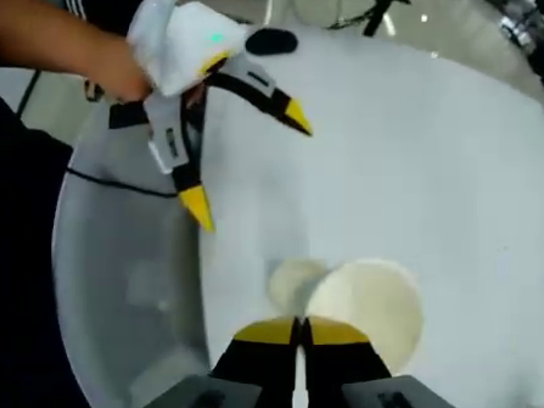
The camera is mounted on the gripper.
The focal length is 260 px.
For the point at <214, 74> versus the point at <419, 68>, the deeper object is the point at <419, 68>.
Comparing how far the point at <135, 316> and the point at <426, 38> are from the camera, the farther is the point at <426, 38>.
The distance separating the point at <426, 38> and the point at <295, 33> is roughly 218 centimetres.
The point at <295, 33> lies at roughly 45 centimetres from the camera.
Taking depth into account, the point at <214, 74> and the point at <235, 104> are 18 centimetres apart.
